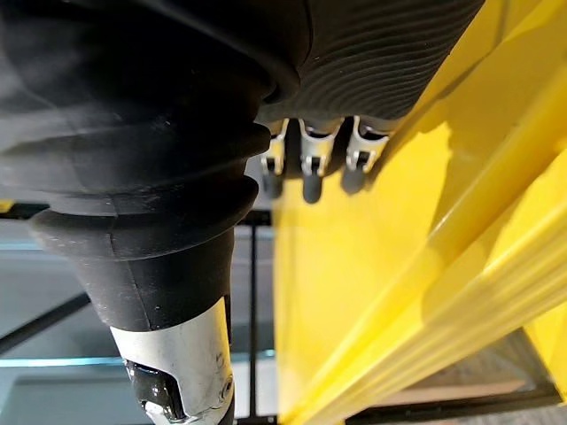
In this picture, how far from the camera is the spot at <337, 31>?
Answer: 6.1 cm
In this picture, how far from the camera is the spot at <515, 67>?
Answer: 8.0 cm
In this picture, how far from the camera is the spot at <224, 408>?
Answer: 10.8 cm
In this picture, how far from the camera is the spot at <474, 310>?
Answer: 9.5 cm
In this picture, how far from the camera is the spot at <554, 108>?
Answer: 6.7 cm
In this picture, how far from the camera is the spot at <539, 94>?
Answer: 6.8 cm
